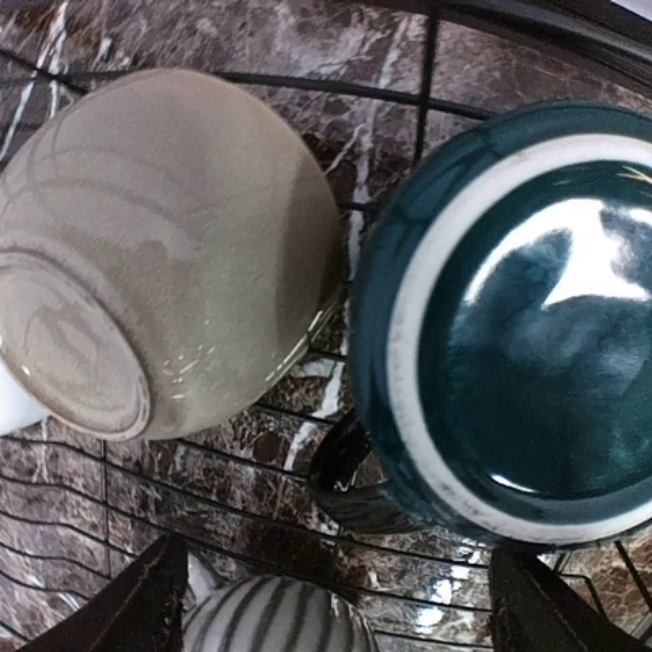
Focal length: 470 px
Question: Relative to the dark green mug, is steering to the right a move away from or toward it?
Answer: toward

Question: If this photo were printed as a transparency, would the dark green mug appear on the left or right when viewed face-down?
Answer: left

